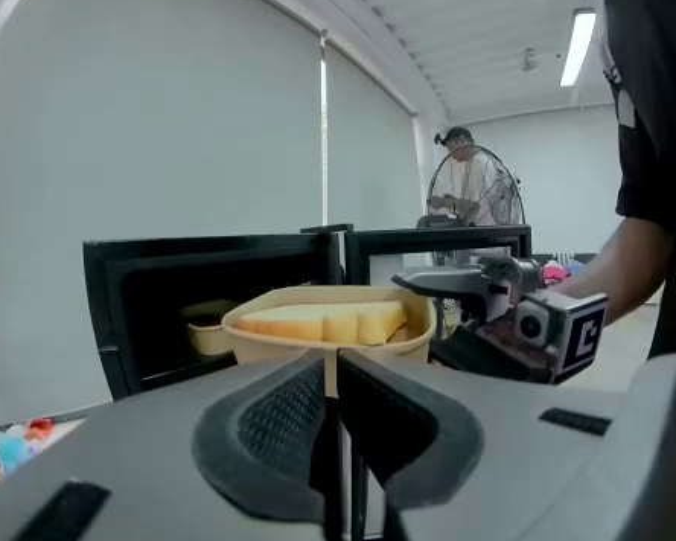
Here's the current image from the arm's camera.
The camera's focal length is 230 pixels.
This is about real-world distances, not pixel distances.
What distance is there between pixel column 192, row 186 and pixel column 166, row 208?
Roughly 137 mm
Judging by depth only, is pixel column 357, row 244 nearer to the viewer than pixel column 166, row 208? (Y/N)
Y
Which is farther from the spot the photo was taken from, pixel column 181, row 226 or pixel column 413, row 108?
Pixel column 413, row 108
Camera-to-pixel column 302, row 90 range?
Roughly 1129 mm
Estimate the true distance between pixel column 357, row 244 and pixel column 302, row 90.
Roughly 1314 mm
